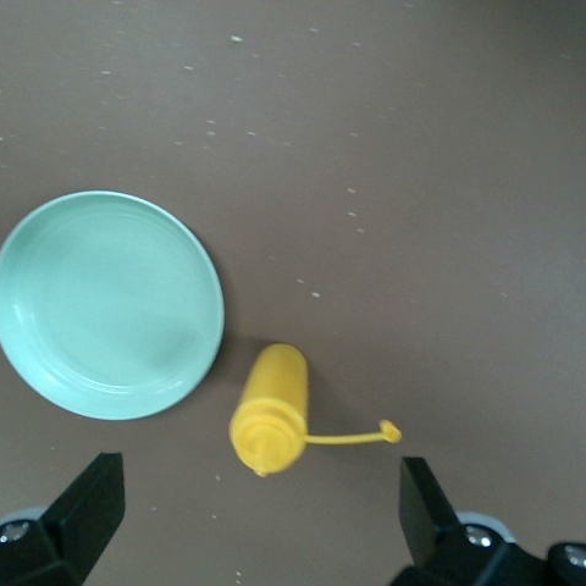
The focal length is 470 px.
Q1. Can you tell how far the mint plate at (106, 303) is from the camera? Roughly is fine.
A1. 419 mm

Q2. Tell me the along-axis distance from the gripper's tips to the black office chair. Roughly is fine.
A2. can't see any black office chair

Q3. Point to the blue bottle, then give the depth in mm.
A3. no blue bottle in view

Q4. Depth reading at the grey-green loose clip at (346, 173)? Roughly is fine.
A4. no grey-green loose clip in view

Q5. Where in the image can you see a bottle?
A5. (270, 408)

